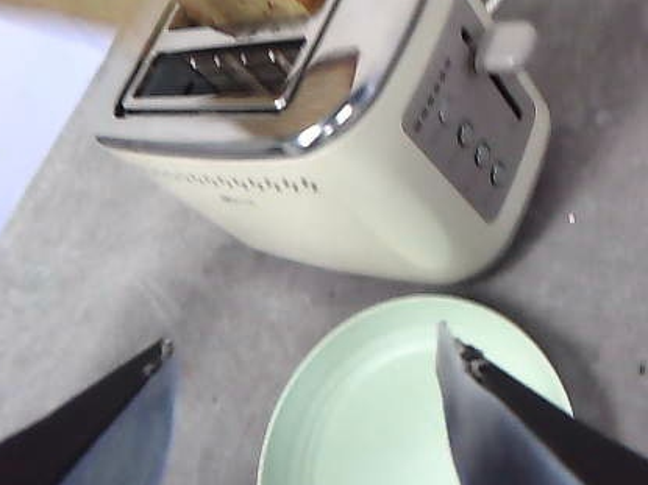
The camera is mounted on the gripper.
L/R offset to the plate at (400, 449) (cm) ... 5.2 right
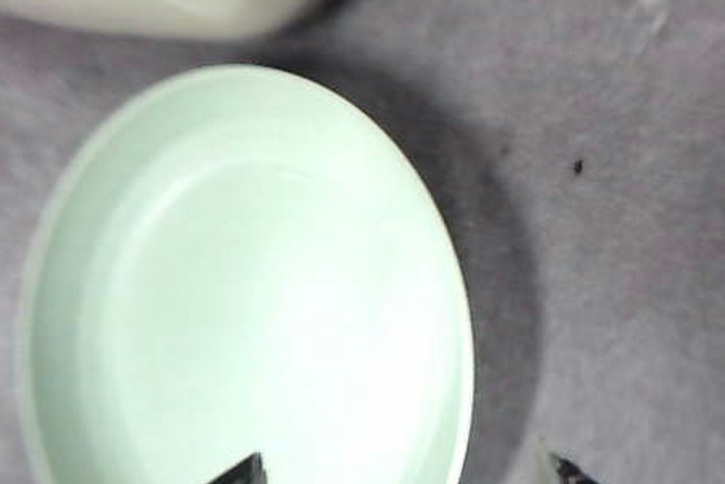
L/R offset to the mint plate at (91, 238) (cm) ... 12.1 left
